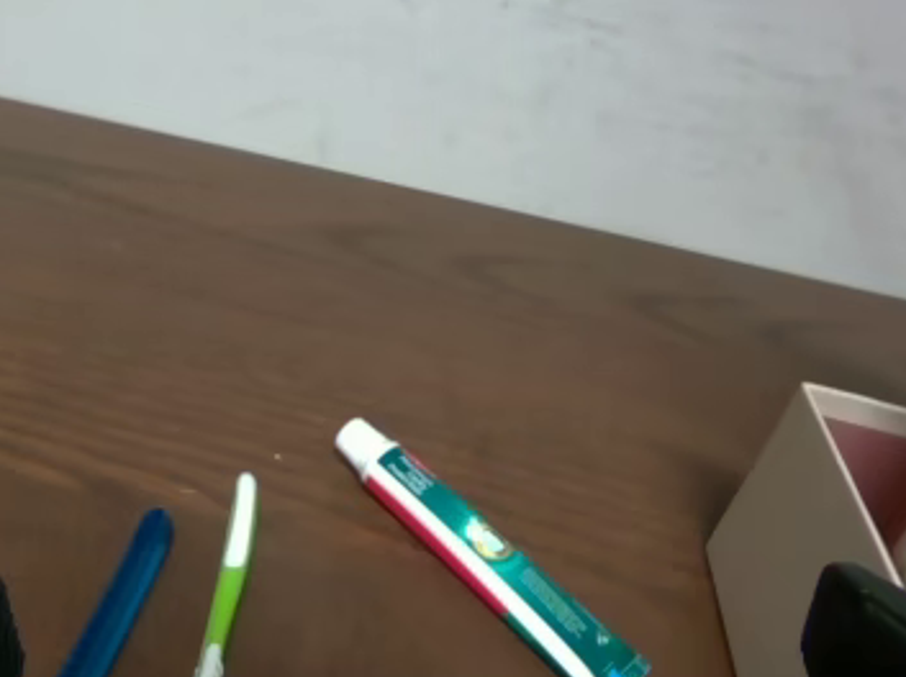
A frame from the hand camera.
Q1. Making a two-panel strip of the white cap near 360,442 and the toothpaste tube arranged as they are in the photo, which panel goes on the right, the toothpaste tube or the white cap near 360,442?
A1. the toothpaste tube

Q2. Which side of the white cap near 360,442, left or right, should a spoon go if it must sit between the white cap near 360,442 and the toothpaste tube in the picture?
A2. right

